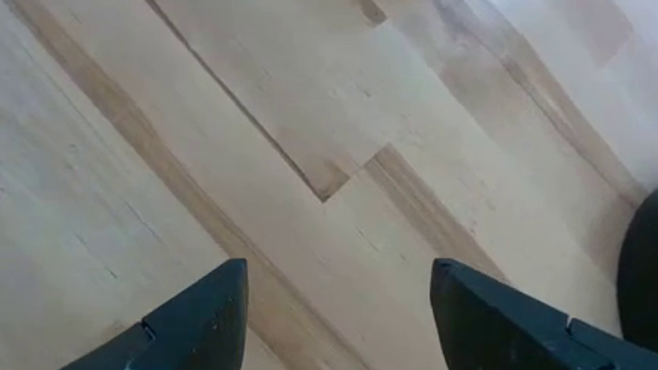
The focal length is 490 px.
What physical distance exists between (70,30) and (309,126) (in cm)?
10.0

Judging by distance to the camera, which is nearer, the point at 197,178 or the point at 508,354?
the point at 508,354

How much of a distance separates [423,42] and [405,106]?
3.6 cm

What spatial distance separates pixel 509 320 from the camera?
2.95 inches

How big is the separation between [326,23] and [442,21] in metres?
0.06

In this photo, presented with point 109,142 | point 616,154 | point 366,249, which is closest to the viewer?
point 109,142

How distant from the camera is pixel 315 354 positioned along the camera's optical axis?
0.615 feet

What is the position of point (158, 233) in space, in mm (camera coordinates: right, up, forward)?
(-64, -18, 178)

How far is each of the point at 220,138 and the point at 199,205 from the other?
0.094ft

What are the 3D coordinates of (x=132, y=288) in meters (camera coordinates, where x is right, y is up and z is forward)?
(-0.071, -0.037, 0.170)

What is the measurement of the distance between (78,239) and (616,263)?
249mm

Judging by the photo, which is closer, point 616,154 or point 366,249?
point 366,249

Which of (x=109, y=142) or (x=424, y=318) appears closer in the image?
(x=109, y=142)

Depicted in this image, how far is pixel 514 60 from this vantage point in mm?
256

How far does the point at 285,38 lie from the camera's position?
0.21 meters

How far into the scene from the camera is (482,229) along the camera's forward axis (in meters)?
0.23

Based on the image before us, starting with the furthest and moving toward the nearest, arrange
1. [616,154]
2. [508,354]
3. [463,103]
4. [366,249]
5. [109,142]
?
[616,154]
[463,103]
[366,249]
[109,142]
[508,354]

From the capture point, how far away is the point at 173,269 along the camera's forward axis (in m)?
0.18

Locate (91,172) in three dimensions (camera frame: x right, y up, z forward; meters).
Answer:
(-0.088, 0.005, 0.175)

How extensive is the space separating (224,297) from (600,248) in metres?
0.23

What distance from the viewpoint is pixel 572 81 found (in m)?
0.27

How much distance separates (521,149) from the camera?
0.802ft

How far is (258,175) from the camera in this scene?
0.20 m
